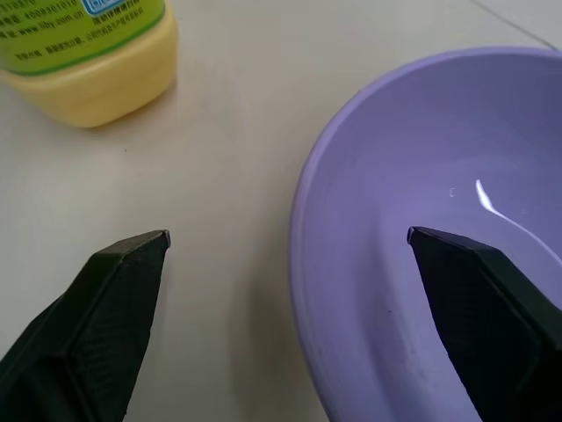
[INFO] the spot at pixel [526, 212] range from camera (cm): 13.1
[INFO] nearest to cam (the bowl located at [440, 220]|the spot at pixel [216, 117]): bowl located at [440, 220]
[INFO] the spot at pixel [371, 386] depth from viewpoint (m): 0.095
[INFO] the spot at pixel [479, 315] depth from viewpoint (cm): 6.9
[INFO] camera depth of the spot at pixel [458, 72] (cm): 10.4
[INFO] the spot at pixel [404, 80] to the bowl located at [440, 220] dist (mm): 54
